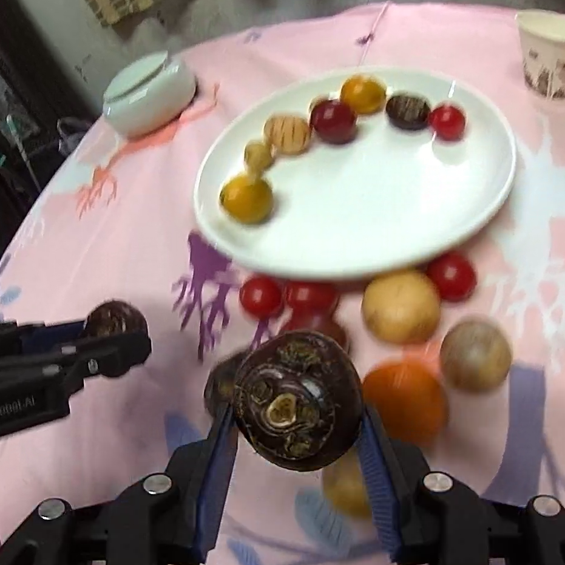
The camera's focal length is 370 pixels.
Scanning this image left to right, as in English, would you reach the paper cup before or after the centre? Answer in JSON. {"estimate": "after"}
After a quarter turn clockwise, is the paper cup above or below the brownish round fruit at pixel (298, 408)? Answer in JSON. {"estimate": "below"}
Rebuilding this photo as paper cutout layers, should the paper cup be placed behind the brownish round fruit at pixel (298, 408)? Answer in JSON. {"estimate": "yes"}
